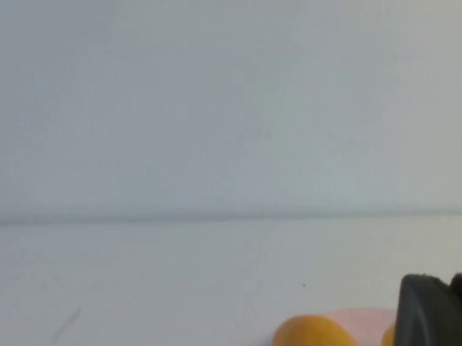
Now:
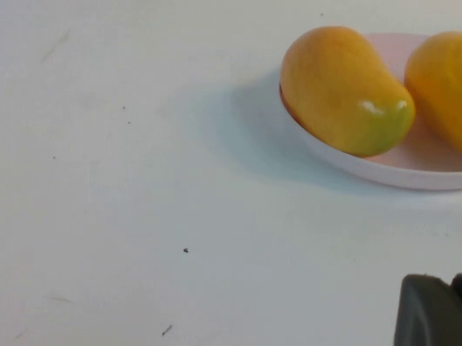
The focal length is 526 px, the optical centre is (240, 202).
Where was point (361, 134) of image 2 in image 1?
out of view
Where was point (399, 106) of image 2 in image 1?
out of view
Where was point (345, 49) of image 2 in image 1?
[325, 338]
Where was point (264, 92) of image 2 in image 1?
out of view
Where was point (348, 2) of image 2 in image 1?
[328, 272]
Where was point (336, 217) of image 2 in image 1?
out of view
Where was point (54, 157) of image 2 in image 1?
out of view
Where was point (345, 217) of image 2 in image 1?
out of view
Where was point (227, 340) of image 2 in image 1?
out of view
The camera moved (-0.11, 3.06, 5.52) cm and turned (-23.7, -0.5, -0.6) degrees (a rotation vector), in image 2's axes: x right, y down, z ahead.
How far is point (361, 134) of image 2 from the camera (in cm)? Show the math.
Same point in image 1: out of view, so can't triangulate
Estimated depth: about 30.0 cm
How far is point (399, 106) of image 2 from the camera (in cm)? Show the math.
Same point in image 1: out of view, so can't triangulate
Estimated depth: about 29.0 cm
